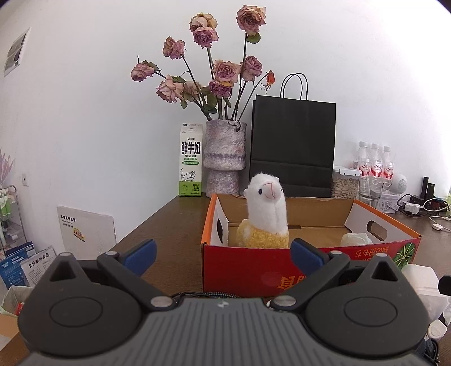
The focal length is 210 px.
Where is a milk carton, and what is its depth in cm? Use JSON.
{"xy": [191, 162], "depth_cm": 65.0}
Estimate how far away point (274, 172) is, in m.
0.609
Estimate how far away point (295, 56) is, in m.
0.620
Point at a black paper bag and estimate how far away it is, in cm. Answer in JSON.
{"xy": [293, 152], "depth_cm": 59.3}
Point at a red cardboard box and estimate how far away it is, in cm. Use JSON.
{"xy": [254, 270], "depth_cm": 21.3}
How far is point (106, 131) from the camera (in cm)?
76.8
